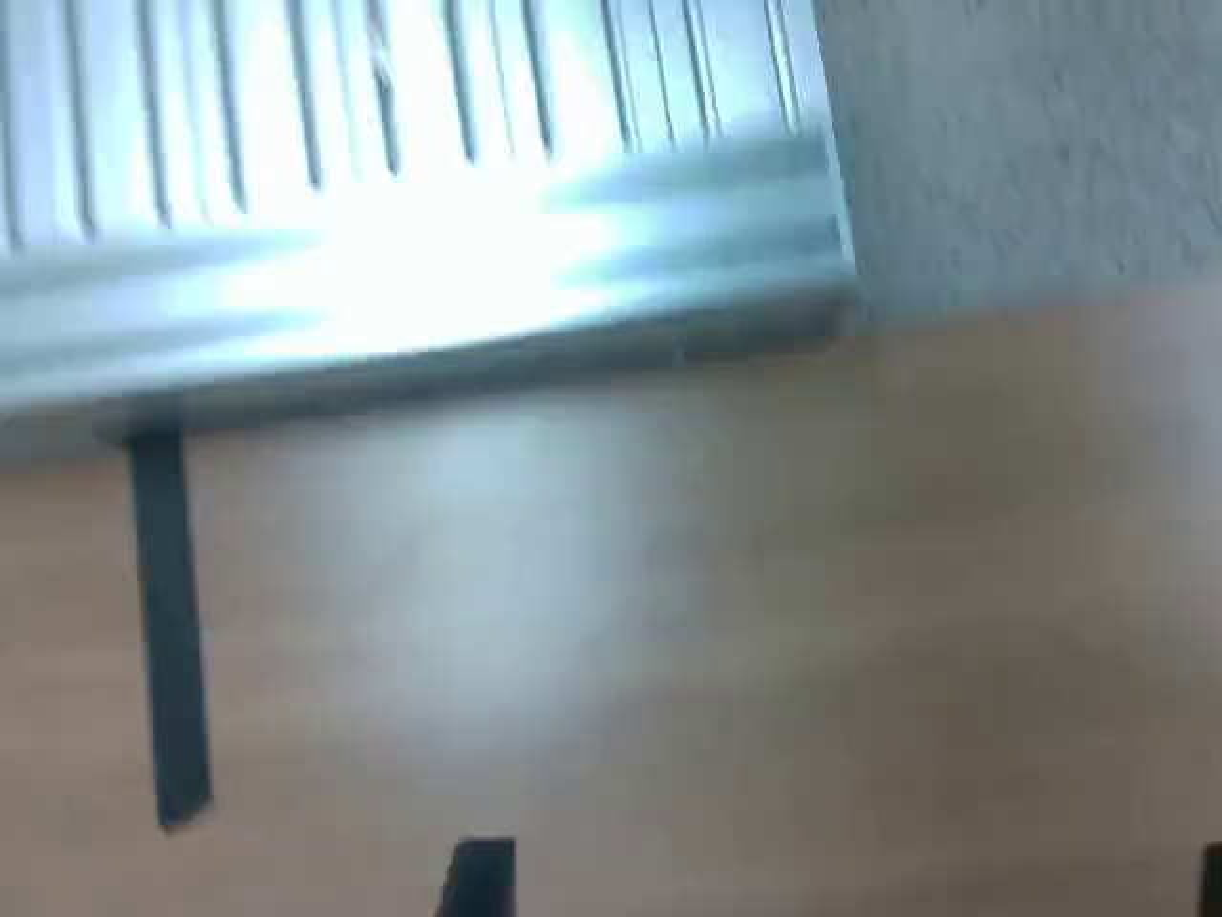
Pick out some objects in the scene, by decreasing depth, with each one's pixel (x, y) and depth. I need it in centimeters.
1. black strip: [170, 616], 48.7 cm
2. silver metal tray: [199, 197], 45.2 cm

